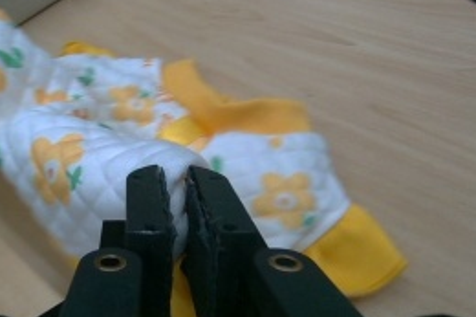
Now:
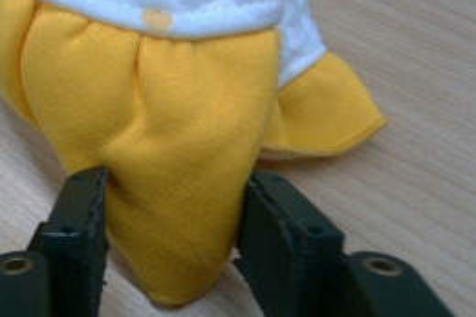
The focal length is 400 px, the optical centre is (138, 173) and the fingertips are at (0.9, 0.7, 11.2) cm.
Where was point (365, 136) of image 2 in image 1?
[393, 275]
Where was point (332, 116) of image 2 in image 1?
[362, 260]
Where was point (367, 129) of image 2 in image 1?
[392, 270]
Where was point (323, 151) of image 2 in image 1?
[360, 291]
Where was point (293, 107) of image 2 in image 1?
[331, 254]
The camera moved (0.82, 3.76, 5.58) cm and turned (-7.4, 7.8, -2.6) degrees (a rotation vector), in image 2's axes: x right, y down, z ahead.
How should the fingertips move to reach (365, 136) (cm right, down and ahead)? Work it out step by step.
Match in image 1: (393, 275)
Lens distortion: small
Without the rotation = (393, 275) rotated by (7.4, -7.8, 2.6) degrees = (314, 225)
Shift in y = 225 - 136 = 89 px
Pixels from centre = 225 - 173 = 52 px
Depth = (focal length * move down - pixels from centre * move ahead) / shift = (400 * 3.76 - 52 * 5.58) / 89 = (1504 - 290.16) / 89 = 1213.84 / 89 = 13.6 cm
Right of the camera = (x - centre x) * depth / focal length = (365 - 138) * 13.6 / 400 = 7.7 cm
Down from the camera = (y - centre y) * depth / focal length = (136 - 173) * 13.6 / 400 = -1.3 cm
From the fingertips = (right, down, depth) - fingertips = (7.7, -1.3, 13.6) - (0.9, 0.7, 11.2) = (6.8, -2.0, 2.4) cm
Between the fingers? no
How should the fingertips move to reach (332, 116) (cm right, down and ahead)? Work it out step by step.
Match in image 1: (362, 260)
Lens distortion: small
Without the rotation = (362, 260) rotated by (7.4, -7.8, 2.6) degrees = (289, 211)
Shift in y = 211 - 116 = 95 px
Pixels from centre = 211 - 173 = 38 px
Depth = (focal length * move down - pixels from centre * move ahead) / shift = (400 * 3.76 - 38 * 5.58) / 95 = (1504 - 212.04) / 95 = 1291.96 / 95 = 13.6 cm
Right of the camera = (x - centre x) * depth / focal length = (332 - 138) * 13.6 / 400 = 6.6 cm
Down from the camera = (y - centre y) * depth / focal length = (116 - 173) * 13.6 / 400 = -1.9 cm
From the fingertips = (right, down, depth) - fingertips = (6.6, -1.9, 13.6) - (0.9, 0.7, 11.2) = (5.7, -2.6, 2.4) cm
Between the fingers? no
